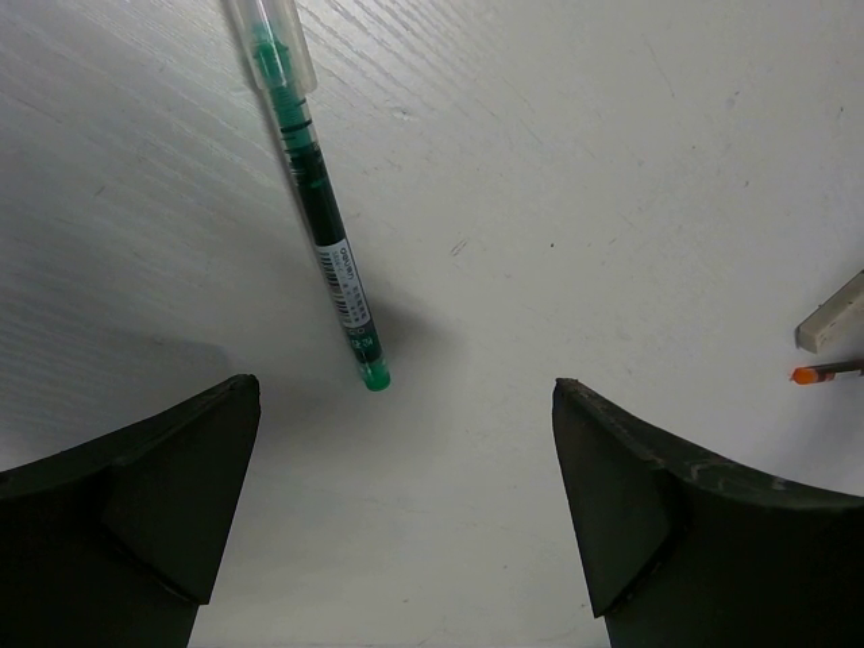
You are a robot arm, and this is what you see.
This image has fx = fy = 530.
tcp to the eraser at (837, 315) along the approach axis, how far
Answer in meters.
0.112
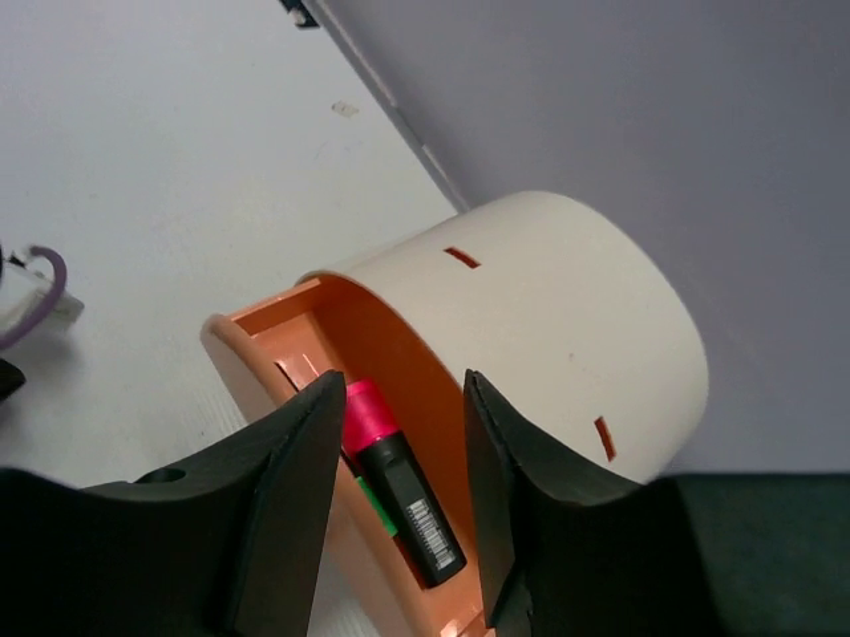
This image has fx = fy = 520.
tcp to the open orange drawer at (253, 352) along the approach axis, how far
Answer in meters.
0.046
